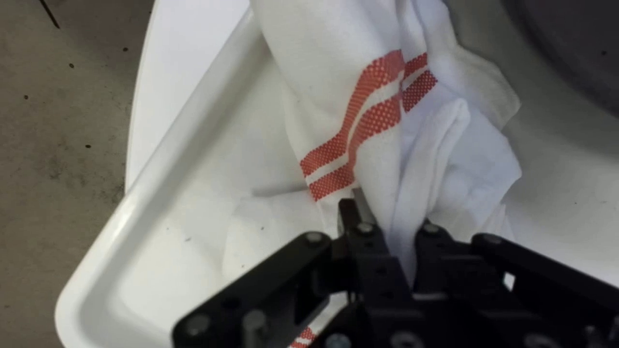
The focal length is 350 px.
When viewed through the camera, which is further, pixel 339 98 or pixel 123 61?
pixel 123 61

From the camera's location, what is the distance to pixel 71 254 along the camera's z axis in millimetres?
968

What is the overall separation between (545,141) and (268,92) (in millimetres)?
168

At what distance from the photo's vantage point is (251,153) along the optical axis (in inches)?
8.12

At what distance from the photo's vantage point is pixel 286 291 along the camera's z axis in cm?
9.6

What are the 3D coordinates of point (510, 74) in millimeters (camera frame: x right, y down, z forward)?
(116, -58, 205)

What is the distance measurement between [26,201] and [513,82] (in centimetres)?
114.0

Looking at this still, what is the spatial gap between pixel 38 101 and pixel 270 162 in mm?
960

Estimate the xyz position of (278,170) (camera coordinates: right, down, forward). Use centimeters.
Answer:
(-1.8, -0.3, 20.9)

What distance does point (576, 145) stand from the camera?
0.214m

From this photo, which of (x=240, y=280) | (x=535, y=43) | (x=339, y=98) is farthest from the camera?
(x=535, y=43)

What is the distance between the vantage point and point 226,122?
20.1 cm

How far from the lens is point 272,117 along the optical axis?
0.668ft

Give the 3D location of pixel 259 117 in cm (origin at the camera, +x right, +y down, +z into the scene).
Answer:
(-2.9, -3.3, 20.3)

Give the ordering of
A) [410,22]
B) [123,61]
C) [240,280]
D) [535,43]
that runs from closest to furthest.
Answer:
[240,280] < [410,22] < [535,43] < [123,61]

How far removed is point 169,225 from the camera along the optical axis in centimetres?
20.9

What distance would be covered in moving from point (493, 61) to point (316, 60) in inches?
4.71

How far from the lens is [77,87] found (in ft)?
2.896

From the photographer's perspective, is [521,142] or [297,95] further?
[521,142]

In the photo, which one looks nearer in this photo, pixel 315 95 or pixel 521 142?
pixel 315 95

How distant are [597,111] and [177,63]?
0.246m

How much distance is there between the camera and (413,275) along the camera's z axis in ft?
0.427

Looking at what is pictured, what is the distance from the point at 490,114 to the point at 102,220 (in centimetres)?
101.3
